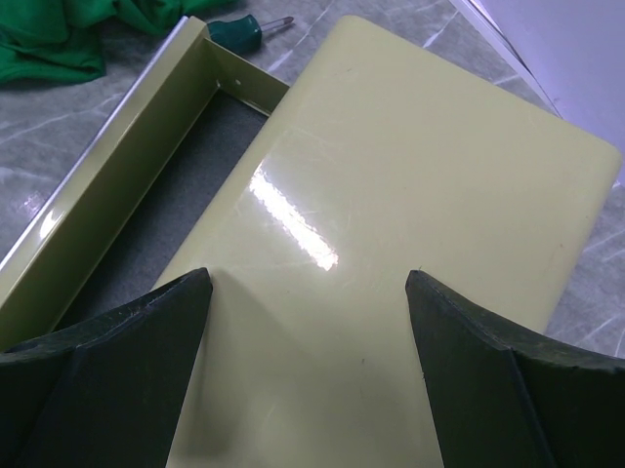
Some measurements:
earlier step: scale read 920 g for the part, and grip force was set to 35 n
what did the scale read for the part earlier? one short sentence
the scale read 920 g for the part.
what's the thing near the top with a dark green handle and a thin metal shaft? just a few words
a stubby screwdriver
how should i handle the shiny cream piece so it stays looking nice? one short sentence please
hold it by its edges and don't drag it against anything hard, so the glossy surface doesn't get scratched.
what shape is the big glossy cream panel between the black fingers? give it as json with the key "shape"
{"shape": "rectangle with rounded corners"}
The spot at (18, 140) or the spot at (495, 244), farther from camera?
The spot at (18, 140)
Identify the one closer to the camera: the spot at (455, 310) or the spot at (287, 407).
The spot at (455, 310)
